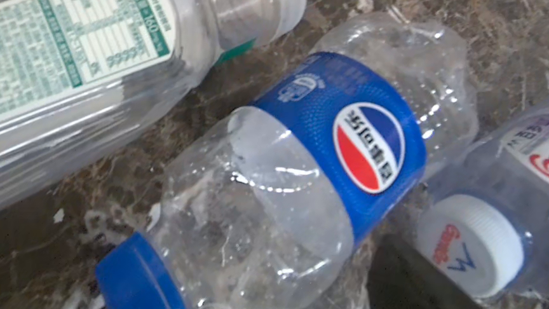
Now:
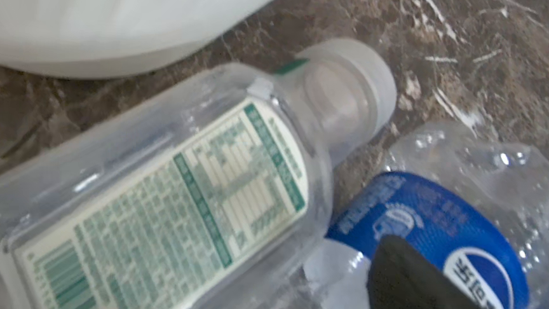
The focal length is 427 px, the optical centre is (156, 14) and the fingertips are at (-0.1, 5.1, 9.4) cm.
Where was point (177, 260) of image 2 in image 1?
[25, 73]
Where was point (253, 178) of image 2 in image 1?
[116, 23]
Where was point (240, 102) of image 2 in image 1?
out of view
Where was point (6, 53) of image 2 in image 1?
out of view
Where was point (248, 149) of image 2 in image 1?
out of view
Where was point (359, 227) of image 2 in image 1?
[268, 94]
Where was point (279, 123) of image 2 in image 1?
out of view
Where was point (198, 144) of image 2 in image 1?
out of view
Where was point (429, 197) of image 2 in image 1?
[335, 66]
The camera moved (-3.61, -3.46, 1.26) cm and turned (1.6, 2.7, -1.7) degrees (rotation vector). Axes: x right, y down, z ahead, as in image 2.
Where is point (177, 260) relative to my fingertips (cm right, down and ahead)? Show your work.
Same point in image 1: (25, 73)
Lens distortion: small
Corrected for the turn = (25, 73) rotated by (-1.6, -2.7, 1.7) degrees = (0, 82)
Shift in y = 82 - 260 = -178 px
Pixels from centre = 82 - 14 = 68 px
Depth = (focal length * move down - pixels from centre * move ahead) / shift = (427 * (-3.46) - 68 * 1.26) / (-178) = (-1477.42 - 85.68) / (-178) = -1563.1 / (-178) = 8.8 cm
Right of the camera: about 0.4 cm
Down from the camera: about 4.8 cm
Offset = (right, down, depth) - fingertips = (0.4, 4.8, 8.8) - (-0.1, 5.1, 9.4) = (0.5, -0.3, -0.6) cm
If I closed now, would that point be between the fingertips? yes
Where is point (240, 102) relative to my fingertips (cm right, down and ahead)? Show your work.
Same point in image 1: out of view, so can't triangulate
Estimated depth: about 12.2 cm
Right of the camera: about 2.4 cm
Down from the camera: about 2.3 cm
Offset = (right, down, depth) - fingertips = (2.4, 2.3, 12.2) - (-0.1, 5.1, 9.4) = (2.5, -2.8, 2.8) cm
If I closed now, would that point be between the fingertips? no
